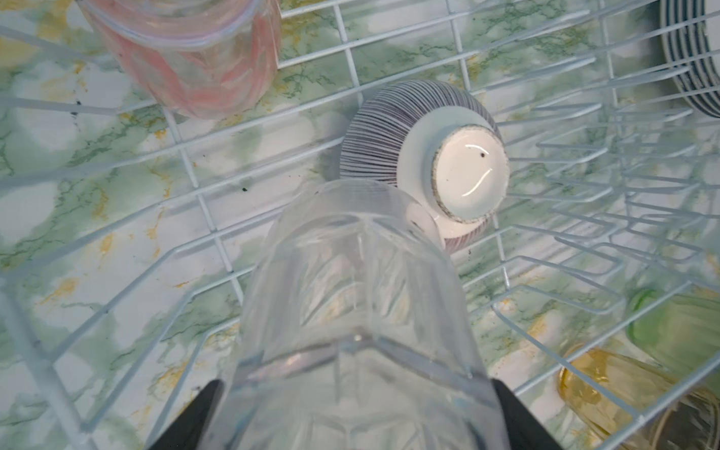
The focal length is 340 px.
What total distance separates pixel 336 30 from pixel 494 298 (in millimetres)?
244

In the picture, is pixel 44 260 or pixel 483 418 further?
pixel 44 260

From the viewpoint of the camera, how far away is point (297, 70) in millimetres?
222

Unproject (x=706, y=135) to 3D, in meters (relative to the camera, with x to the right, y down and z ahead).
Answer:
(0.384, -0.093, 0.378)

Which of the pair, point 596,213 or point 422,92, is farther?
point 596,213

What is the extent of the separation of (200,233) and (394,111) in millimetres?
141

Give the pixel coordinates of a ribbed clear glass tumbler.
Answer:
(351,313)

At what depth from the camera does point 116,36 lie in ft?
0.337

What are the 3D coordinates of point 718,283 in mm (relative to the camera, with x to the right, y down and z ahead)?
(434, 66, 426)

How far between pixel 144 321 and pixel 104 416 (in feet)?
0.195

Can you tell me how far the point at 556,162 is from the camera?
0.311m

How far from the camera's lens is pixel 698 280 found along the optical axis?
0.406 metres

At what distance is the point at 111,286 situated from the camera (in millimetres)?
207

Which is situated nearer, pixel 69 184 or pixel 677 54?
pixel 69 184

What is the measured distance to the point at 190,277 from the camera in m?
0.221

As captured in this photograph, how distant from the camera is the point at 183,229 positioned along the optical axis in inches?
8.45

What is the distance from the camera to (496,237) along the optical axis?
0.984ft

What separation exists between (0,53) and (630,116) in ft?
1.585

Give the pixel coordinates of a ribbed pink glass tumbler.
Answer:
[184, 24]
